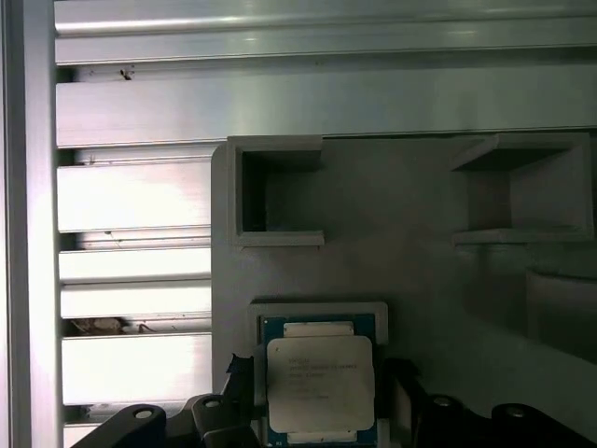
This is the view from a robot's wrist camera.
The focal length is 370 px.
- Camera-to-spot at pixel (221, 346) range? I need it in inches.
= 6.4
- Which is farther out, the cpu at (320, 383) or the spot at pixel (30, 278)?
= spot at pixel (30, 278)
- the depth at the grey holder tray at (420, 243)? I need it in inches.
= 6.5
